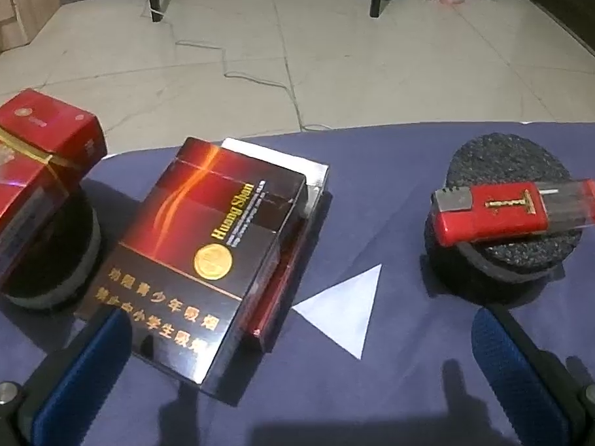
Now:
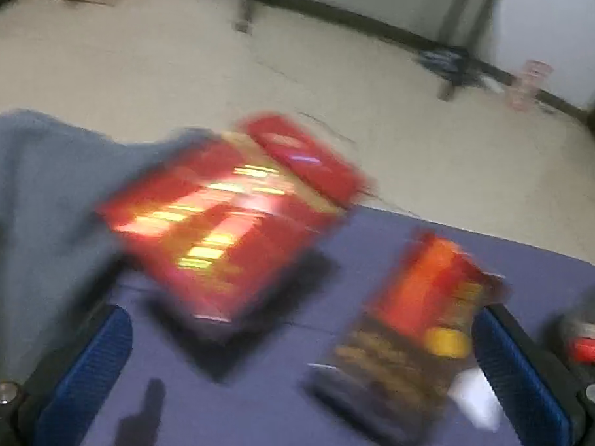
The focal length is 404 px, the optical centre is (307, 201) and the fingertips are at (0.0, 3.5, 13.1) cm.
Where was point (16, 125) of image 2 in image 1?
out of view
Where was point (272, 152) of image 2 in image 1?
[5, 126]
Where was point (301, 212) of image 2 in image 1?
[17, 171]
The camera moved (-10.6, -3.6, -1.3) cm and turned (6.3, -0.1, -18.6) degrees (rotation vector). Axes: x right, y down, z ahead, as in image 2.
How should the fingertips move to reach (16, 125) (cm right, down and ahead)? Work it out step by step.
In image 1: out of view, so can't triangulate
Depth ≈ 18.7 cm
Right of the camera ≈ -16.9 cm
Down from the camera ≈ -4.4 cm
Offset = (right, down, depth) − fingertips = (-16.9, -4.4, 18.7) − (0.0, 3.5, 13.1) = (-16.9, -7.9, 5.6) cm
Between the fingers? no
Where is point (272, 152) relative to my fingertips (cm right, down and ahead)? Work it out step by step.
In image 1: (5, 126)
Lens distortion: too large to triangulate
Depth ≈ 17.2 cm
Right of the camera = (x − centre x) × depth / focal length = (272 − 307) × 17.2 / 404 = -1.5 cm
Down from the camera = (y − centre y) × depth / focal length = (152 − 201) × 17.2 / 404 = -2.1 cm
Offset = (right, down, depth) − fingertips = (-1.5, -2.1, 17.2) − (0.0, 3.5, 13.1) = (-1.5, -5.6, 4.1) cm
Between the fingers? no
